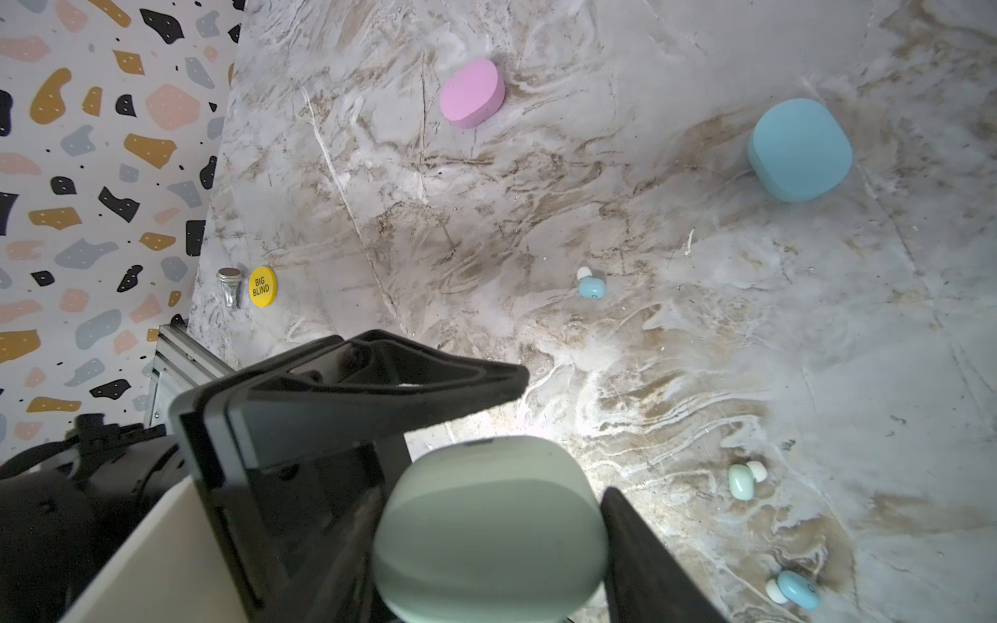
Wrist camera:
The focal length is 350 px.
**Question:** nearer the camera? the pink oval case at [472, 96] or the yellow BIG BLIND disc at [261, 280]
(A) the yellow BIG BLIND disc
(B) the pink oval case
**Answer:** B

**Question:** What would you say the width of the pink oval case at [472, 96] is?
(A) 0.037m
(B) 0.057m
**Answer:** B

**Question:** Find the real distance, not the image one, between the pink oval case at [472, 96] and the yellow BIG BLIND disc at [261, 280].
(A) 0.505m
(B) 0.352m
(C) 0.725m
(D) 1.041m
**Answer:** B

